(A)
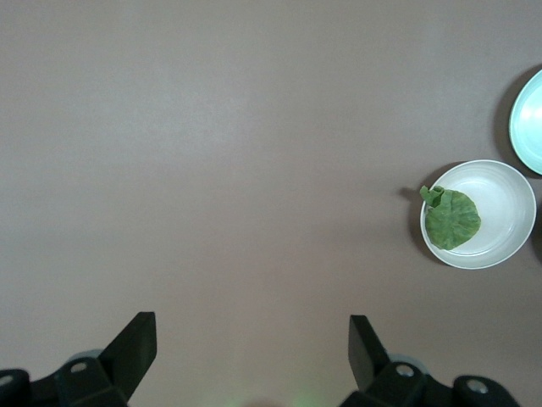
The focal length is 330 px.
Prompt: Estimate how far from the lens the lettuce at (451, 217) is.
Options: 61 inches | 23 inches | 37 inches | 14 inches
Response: 23 inches

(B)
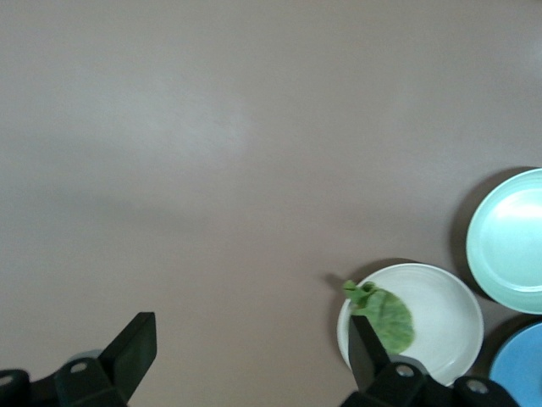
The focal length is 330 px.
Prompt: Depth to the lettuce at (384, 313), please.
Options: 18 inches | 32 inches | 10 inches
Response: 18 inches

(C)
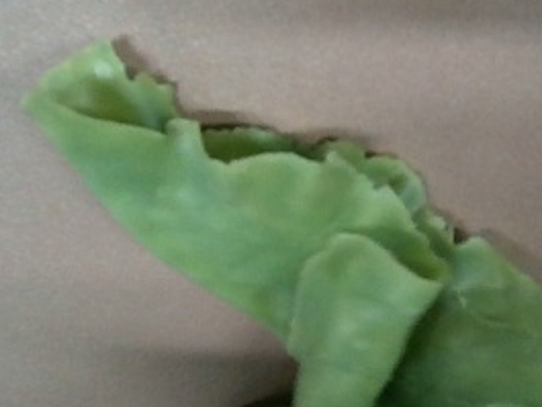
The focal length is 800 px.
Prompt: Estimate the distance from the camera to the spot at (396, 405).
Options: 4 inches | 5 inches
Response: 5 inches

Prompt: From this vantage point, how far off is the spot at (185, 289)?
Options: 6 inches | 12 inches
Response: 6 inches

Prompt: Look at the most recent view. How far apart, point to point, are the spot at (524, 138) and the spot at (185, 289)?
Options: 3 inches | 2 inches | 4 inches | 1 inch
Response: 3 inches

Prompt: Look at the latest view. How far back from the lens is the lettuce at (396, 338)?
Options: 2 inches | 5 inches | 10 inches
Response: 5 inches

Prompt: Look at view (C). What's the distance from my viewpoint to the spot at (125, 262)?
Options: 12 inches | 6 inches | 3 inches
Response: 6 inches

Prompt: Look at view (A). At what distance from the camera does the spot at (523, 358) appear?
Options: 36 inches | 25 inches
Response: 25 inches

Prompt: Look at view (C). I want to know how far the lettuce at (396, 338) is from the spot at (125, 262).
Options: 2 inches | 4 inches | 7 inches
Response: 2 inches

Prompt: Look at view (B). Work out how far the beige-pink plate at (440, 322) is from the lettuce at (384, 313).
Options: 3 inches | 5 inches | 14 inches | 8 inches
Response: 3 inches

